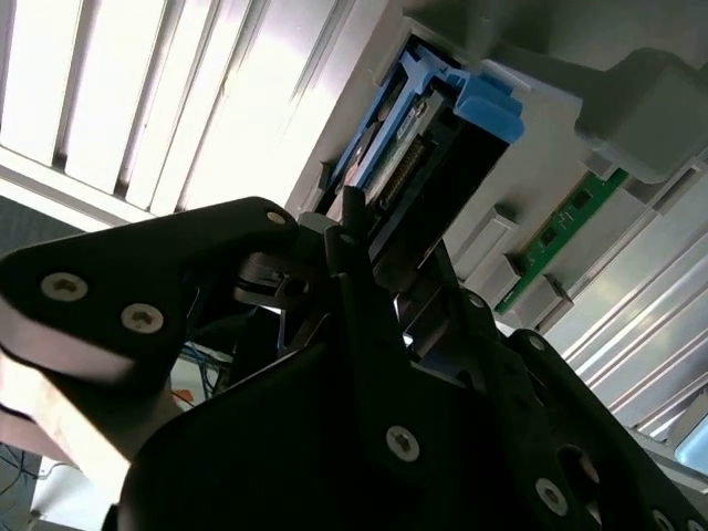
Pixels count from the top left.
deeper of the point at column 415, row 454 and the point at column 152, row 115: the point at column 152, row 115
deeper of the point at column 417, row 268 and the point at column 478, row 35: the point at column 478, row 35
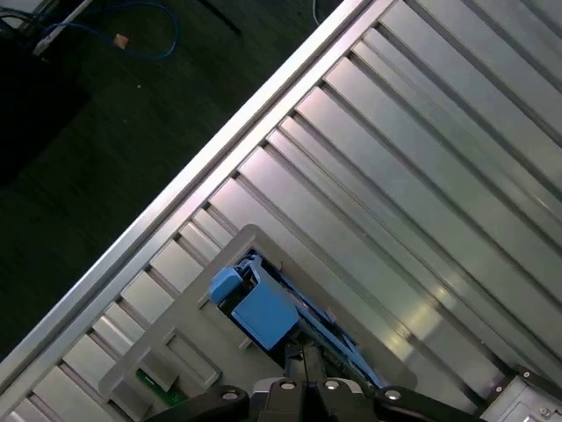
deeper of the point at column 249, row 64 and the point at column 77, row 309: the point at column 249, row 64
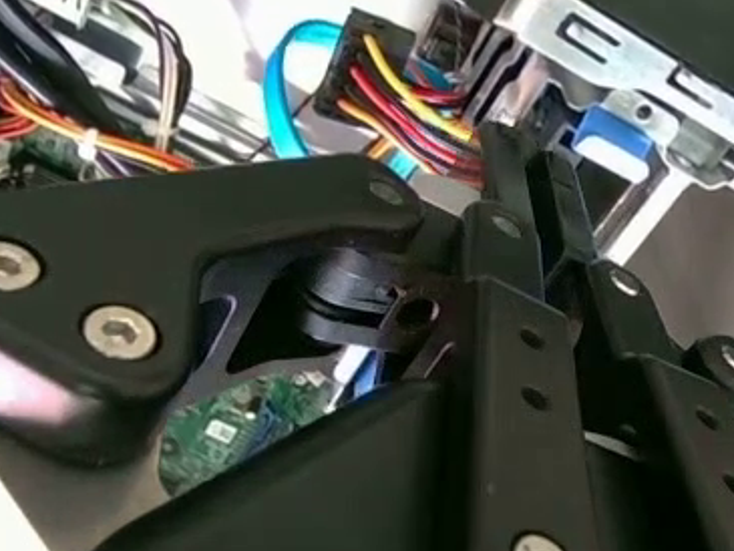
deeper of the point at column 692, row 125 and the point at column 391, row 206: the point at column 692, row 125
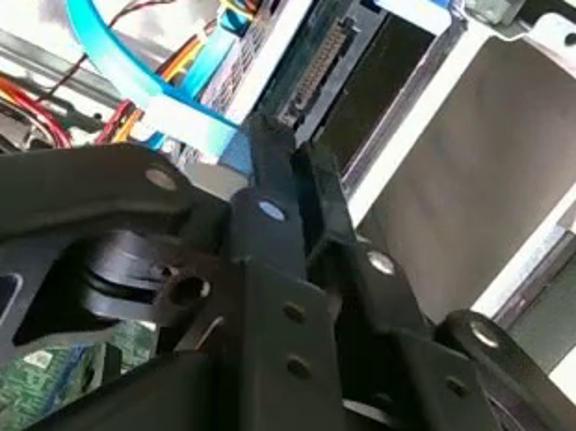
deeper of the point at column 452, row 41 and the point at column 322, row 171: the point at column 452, row 41
